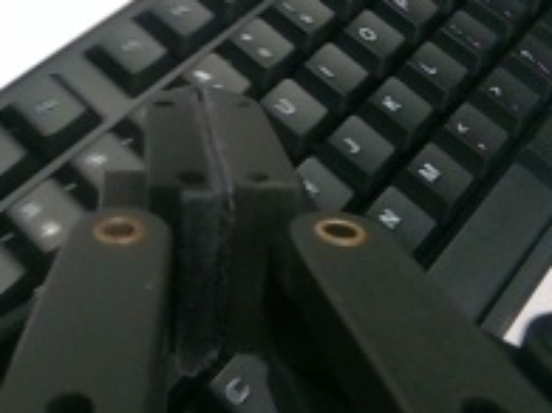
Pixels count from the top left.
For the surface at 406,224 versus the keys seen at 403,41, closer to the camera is the surface at 406,224.
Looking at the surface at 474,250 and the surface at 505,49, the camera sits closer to the surface at 474,250.
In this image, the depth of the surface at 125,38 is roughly 156 millimetres.
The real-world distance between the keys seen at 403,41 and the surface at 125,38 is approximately 78 millimetres.
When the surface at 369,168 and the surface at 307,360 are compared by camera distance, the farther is the surface at 369,168.
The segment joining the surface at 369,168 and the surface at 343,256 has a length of 84 millimetres.
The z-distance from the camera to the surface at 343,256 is 78 millimetres.
